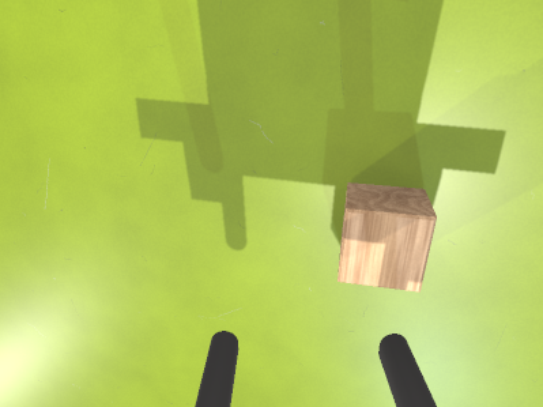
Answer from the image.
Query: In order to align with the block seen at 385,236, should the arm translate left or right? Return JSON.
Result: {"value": "right"}
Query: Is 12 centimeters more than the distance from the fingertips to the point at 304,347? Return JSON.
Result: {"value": true}
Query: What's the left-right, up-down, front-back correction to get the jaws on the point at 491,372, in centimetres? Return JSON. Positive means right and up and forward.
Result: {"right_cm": 7.9, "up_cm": -3.6, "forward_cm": 3.0}
